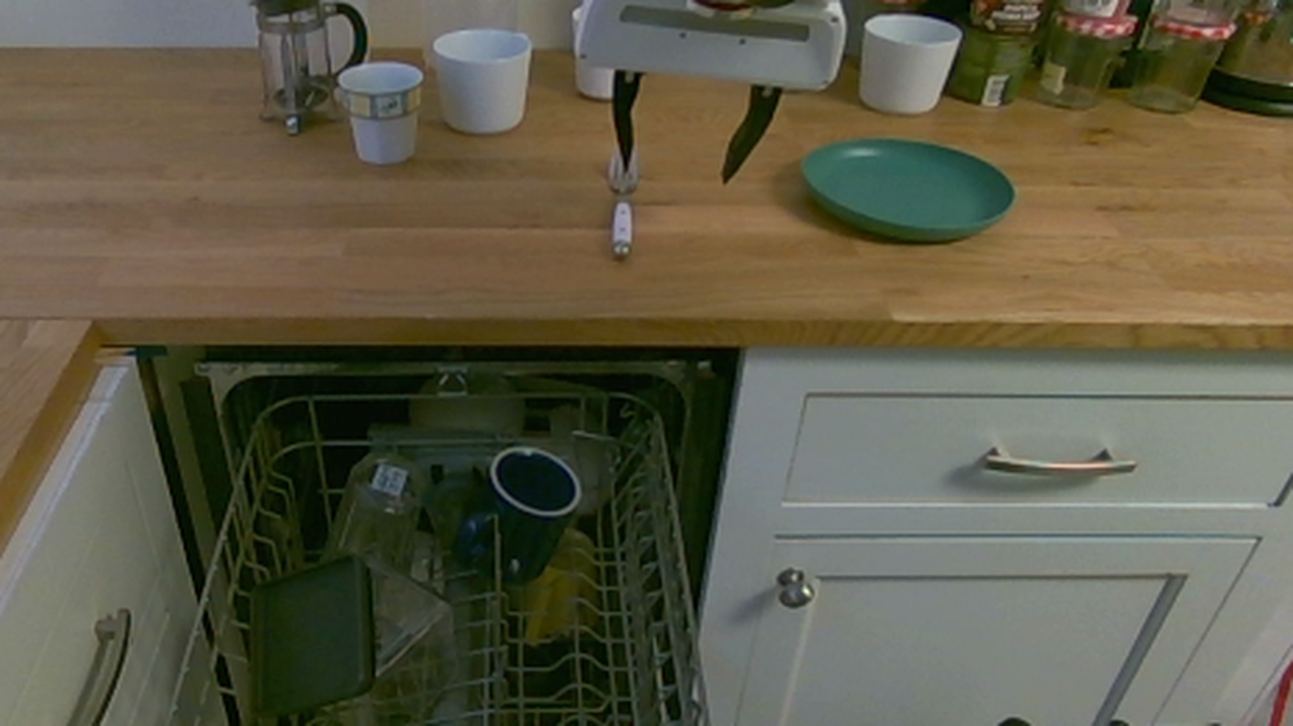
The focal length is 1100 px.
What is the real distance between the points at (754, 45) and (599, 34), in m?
0.116
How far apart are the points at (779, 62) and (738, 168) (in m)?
0.102
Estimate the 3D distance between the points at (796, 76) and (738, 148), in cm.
7.8
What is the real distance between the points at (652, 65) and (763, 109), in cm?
9.9
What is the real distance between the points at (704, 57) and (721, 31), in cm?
2.2
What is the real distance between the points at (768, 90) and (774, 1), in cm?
21.6
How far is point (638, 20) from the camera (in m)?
0.817
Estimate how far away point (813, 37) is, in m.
0.814
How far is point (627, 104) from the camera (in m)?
0.875
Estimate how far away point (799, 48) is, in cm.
82.1
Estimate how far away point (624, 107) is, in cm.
87.7
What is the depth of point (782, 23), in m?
0.810
